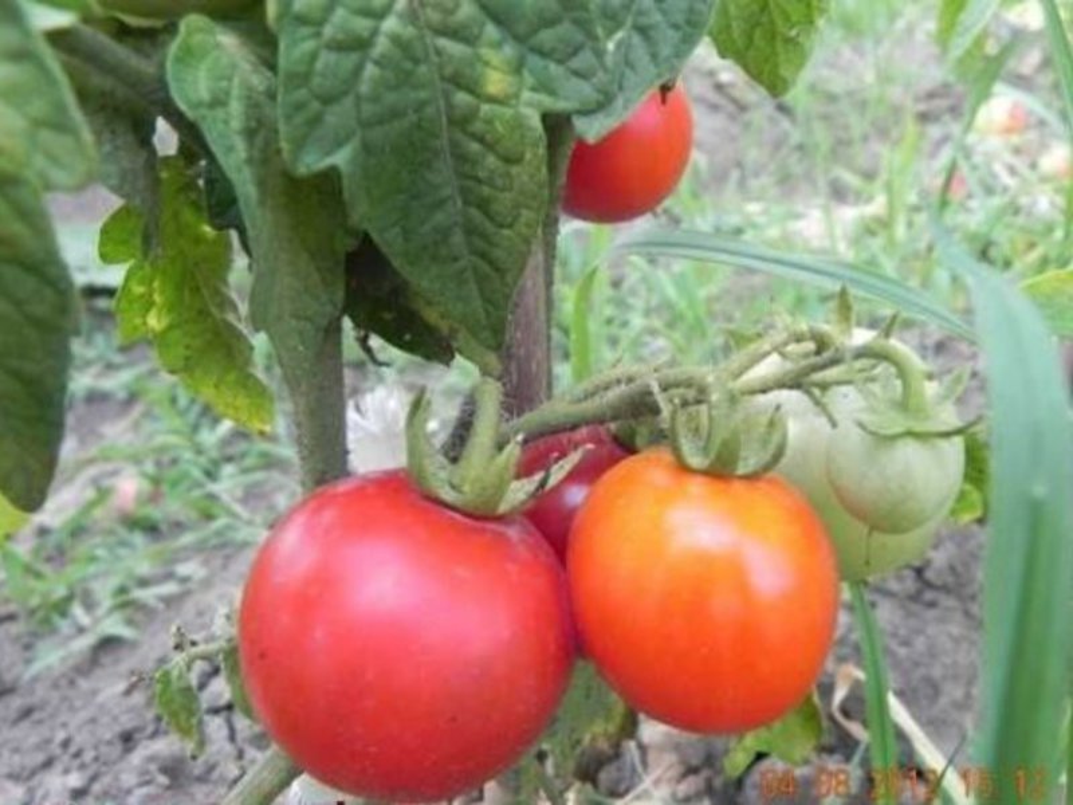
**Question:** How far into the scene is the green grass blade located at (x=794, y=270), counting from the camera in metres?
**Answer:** Roughly 0.715 metres.

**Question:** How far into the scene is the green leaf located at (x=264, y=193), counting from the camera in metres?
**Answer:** Roughly 0.605 metres.

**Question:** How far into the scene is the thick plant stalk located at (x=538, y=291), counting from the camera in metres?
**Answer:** Roughly 0.699 metres.

